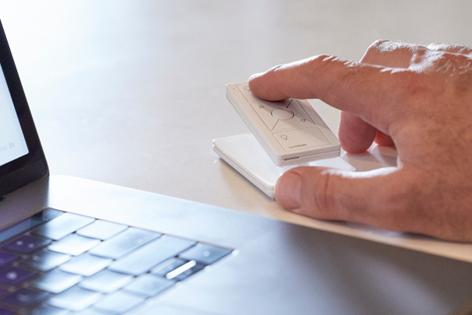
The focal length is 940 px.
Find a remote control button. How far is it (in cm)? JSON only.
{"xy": [301, 138], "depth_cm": 47.4}
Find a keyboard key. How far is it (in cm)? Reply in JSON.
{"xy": [151, 255], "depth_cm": 40.8}
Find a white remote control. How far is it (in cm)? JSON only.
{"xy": [284, 127], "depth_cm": 48.3}
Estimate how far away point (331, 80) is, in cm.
47.4
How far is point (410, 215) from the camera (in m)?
0.431
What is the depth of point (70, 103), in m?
0.617
